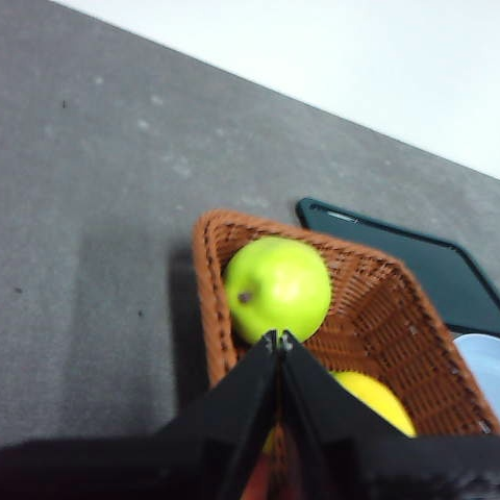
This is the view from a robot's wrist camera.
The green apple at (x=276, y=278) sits 14.4 cm from the gripper's fingertips.
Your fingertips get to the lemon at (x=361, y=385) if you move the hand 4.7 cm to the right, 9.4 cm down and 10.9 cm forward.
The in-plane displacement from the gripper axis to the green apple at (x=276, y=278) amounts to 0.1 cm to the left and 4.0 cm down.
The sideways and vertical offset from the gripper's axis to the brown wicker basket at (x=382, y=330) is 8.4 cm to the right and 12.1 cm down.
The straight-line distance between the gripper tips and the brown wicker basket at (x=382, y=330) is 26.3 cm.
